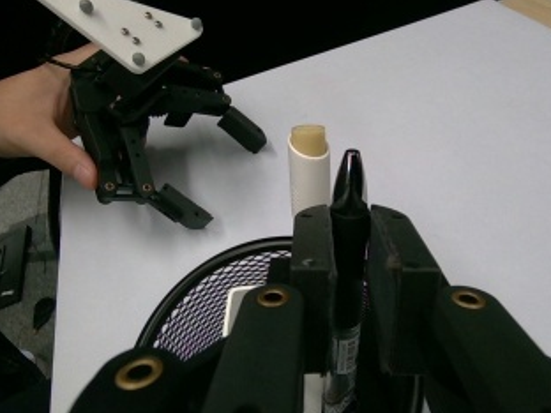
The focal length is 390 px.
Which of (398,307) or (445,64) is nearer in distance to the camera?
(398,307)

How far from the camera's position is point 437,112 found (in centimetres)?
32.5

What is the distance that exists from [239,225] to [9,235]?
1.275 metres

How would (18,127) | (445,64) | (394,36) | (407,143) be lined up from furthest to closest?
1. (394,36)
2. (445,64)
3. (407,143)
4. (18,127)

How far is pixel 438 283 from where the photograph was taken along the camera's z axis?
0.069 m

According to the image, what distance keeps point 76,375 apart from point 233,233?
0.125 metres

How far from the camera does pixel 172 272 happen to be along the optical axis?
26.7 centimetres

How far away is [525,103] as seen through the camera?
1.021 feet

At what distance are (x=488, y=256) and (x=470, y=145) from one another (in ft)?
0.344

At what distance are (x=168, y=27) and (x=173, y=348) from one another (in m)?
0.189

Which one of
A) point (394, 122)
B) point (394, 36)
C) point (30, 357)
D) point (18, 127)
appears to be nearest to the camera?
point (18, 127)

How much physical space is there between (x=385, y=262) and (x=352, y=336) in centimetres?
4.2

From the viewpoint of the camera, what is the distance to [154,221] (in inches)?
11.91

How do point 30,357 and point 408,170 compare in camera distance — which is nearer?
point 408,170

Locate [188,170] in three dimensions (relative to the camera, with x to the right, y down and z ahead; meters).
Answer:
(-0.074, -0.031, 0.339)

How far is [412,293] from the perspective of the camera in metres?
0.070

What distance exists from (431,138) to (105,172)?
24.3cm

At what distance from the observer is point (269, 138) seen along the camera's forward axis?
34.5 cm

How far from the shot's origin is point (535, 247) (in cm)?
22.4

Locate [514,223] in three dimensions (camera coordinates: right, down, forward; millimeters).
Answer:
(157, 11, 238)

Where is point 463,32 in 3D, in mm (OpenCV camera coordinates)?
(206, -191, 403)

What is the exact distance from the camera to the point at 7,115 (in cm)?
26.7

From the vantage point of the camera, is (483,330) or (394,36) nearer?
(483,330)
